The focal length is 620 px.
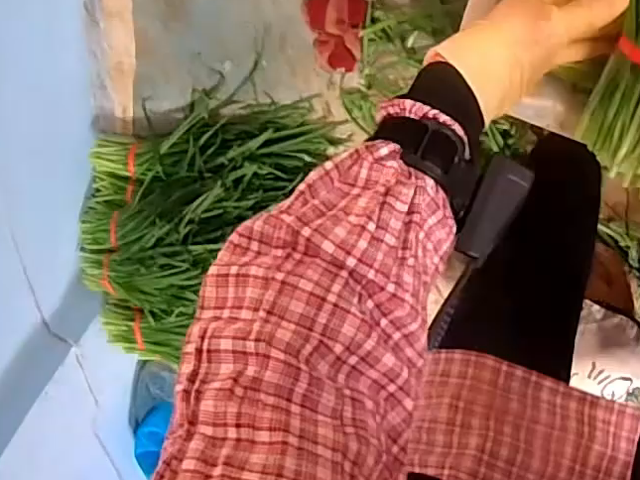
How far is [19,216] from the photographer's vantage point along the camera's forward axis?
3.371 feet

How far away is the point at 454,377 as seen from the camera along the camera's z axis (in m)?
0.489

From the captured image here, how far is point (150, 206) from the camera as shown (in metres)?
1.122

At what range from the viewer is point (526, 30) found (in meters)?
0.356

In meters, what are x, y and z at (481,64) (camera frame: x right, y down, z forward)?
(0.098, -0.110, 0.364)

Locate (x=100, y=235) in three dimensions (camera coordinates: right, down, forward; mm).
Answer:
(-451, -1, 1190)

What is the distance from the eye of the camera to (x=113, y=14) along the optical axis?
1.012 metres

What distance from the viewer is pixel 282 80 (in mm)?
976

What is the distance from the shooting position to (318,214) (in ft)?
1.039

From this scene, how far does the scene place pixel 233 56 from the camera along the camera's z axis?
98.2 centimetres

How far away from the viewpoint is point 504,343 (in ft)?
1.933
